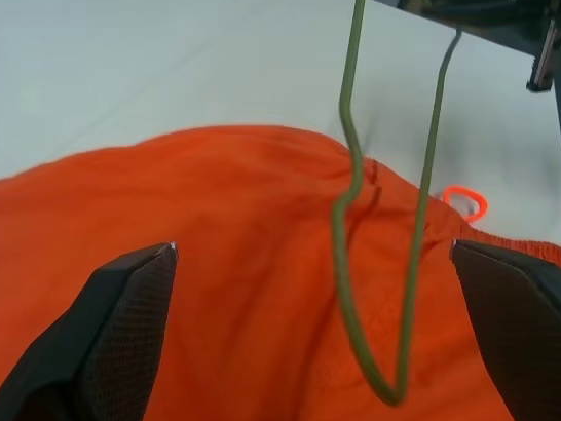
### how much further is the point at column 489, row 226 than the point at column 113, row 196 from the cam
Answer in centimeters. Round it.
7

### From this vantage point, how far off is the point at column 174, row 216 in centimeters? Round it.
23

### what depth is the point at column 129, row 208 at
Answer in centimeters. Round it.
23

